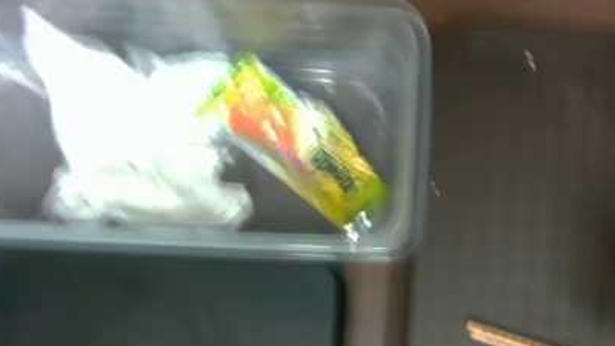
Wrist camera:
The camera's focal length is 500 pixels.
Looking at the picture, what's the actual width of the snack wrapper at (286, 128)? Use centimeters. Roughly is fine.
roughly 6 cm
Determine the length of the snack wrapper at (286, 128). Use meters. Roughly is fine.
roughly 0.13 m
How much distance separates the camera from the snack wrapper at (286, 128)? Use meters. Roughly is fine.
roughly 0.34 m
